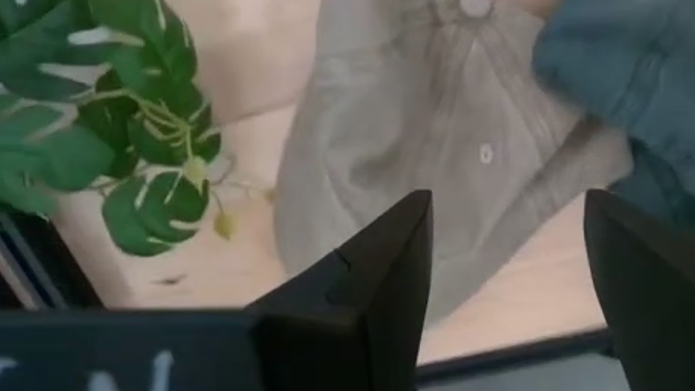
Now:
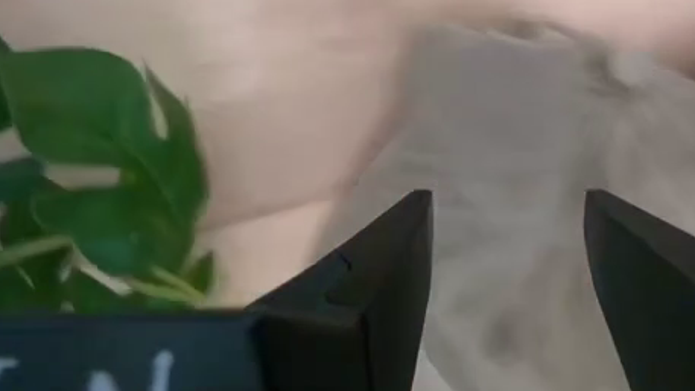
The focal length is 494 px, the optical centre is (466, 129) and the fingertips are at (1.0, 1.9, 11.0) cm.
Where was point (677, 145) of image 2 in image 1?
[508, 56]
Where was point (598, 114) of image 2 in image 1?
[458, 37]
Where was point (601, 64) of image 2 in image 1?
[457, 2]
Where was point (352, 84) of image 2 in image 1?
[301, 25]
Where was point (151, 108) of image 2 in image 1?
[158, 14]
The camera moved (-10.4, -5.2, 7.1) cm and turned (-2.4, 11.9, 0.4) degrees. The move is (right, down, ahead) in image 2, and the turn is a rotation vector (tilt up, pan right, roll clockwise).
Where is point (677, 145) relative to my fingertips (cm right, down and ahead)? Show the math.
In image 1: (508, 56)
Lens distortion: small
Corrected for the turn = (508, 56) rotated by (2.4, -11.9, -0.4) degrees = (404, 34)
Parallax in x = 404 - 677 = -273 px
Pixels from centre = 404 - 466 = -62 px
Depth = (focal length * move right - pixels from centre * move ahead) / parallax = (494 * (-10.4) - (-62) * 7.1) / (-273) = (-5137.6 - (-440.2)) / (-273) = -4697.4 / (-273) = 17.2 cm
Right of the camera = (x - centre x) * depth / focal length = (677 - 466) * 17.2 / 494 = 7.3 cm
Down from the camera = (y - centre y) * depth / focal length = (145 - 129) * 17.2 / 494 = 0.6 cm
From the fingertips = (right, down, depth) - fingertips = (7.3, 0.6, 17.2) - (1.0, 1.9, 11.0) = (6.3, -1.3, 6.2) cm
Would closing now pinch that exact spot? no
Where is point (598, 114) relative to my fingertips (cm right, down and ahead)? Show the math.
In image 1: (458, 37)
Lens distortion: small
Corrected for the turn = (458, 37) rotated by (2.4, -11.9, -0.4) degrees = (352, 13)
Parallax in x = 352 - 598 = -246 px
Pixels from centre = 352 - 466 = -114 px
Depth = (focal length * move right - pixels from centre * move ahead) / parallax = (494 * (-10.4) - (-114) * 7.1) / (-246) = (-5137.6 - (-809.4)) / (-246) = -4328.2 / (-246) = 17.6 cm
Right of the camera = (x - centre x) * depth / focal length = (598 - 466) * 17.6 / 494 = 4.7 cm
Down from the camera = (y - centre y) * depth / focal length = (114 - 129) * 17.6 / 494 = -0.5 cm
From the fingertips = (right, down, depth) - fingertips = (4.7, -0.5, 17.6) - (1.0, 1.9, 11.0) = (3.7, -2.4, 6.6) cm
Would closing now pinch that exact spot? no
